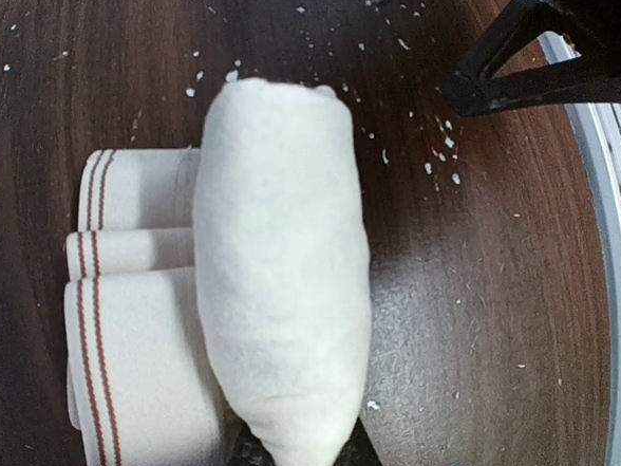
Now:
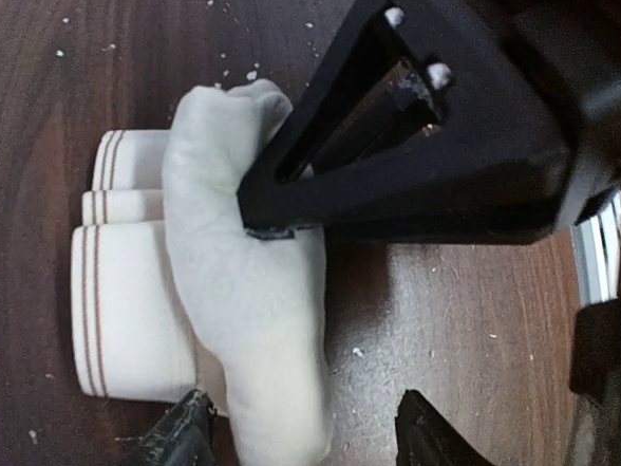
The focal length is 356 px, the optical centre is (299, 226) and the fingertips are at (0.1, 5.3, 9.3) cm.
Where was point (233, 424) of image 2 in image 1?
out of view
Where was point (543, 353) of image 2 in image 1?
[571, 375]
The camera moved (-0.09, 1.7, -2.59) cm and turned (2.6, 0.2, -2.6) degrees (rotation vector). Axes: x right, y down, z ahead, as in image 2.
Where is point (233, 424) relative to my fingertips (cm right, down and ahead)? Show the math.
Match in image 1: out of view, so can't triangulate
Depth by eye ≈ 8.2 cm
Right of the camera ≈ -1.7 cm
Down from the camera ≈ 5.1 cm
Offset = (right, down, depth) - fingertips = (-1.7, 5.1, 8.2) - (0.1, 5.3, 9.3) = (-1.8, -0.2, -1.1) cm
Between the fingers? yes
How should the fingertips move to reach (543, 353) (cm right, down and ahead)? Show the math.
Match in image 1: (571, 375)
Lens distortion: too large to triangulate
Depth by eye ≈ 15.2 cm
Right of the camera ≈ 13.1 cm
Down from the camera ≈ 6.8 cm
Offset = (right, down, depth) - fingertips = (13.1, 6.8, 15.2) - (0.1, 5.3, 9.3) = (13.0, 1.5, 5.9) cm
Between the fingers? no
